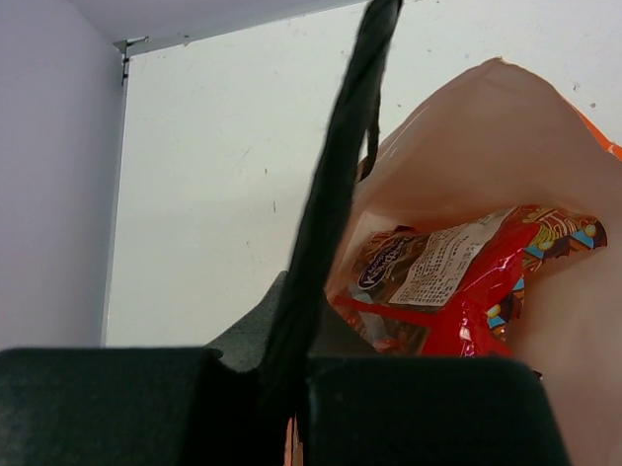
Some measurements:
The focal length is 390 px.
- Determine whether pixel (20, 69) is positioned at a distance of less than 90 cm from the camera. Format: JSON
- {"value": true}
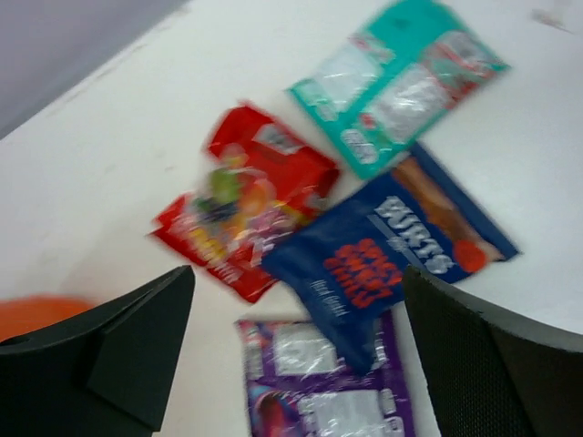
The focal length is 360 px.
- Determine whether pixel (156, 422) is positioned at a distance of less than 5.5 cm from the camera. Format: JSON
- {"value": false}
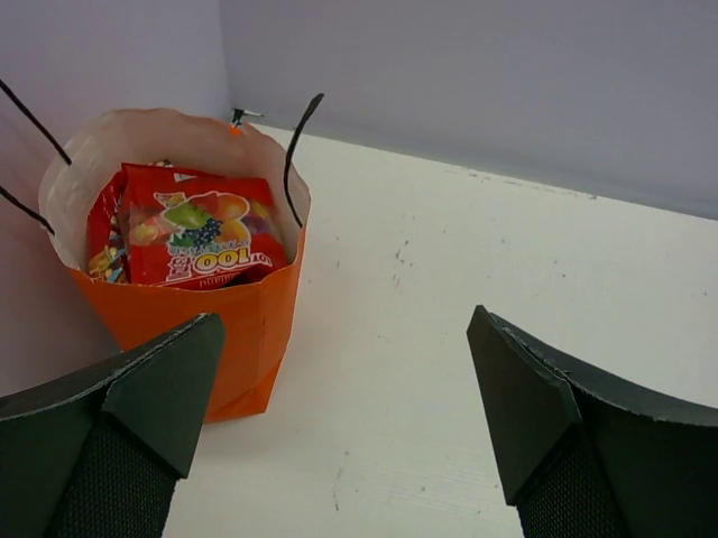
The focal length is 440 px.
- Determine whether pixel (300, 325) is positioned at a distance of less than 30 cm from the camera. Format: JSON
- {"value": false}
